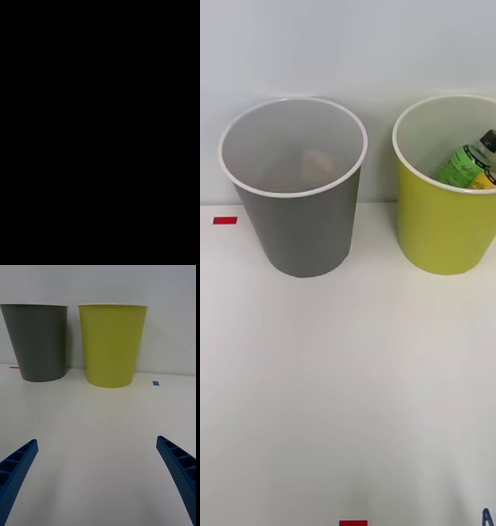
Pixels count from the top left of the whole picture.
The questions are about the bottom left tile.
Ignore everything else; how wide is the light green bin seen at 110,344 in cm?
16.5 centimetres
